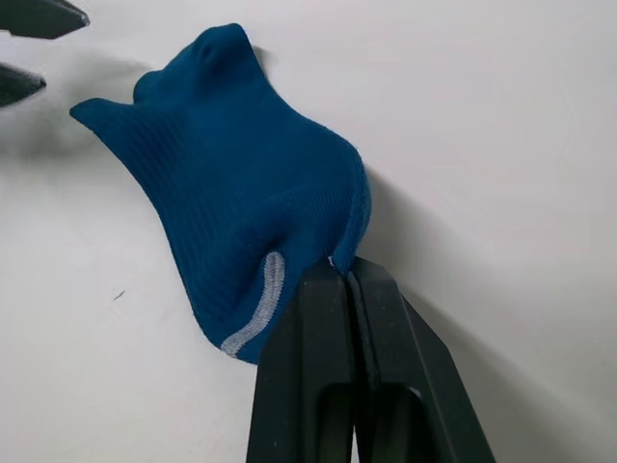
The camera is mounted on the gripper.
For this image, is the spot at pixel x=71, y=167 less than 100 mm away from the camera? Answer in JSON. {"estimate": false}
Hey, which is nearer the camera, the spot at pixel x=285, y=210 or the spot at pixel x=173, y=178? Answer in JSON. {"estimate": "spot at pixel x=285, y=210"}
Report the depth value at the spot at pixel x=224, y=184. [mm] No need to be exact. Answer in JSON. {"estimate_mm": 157}
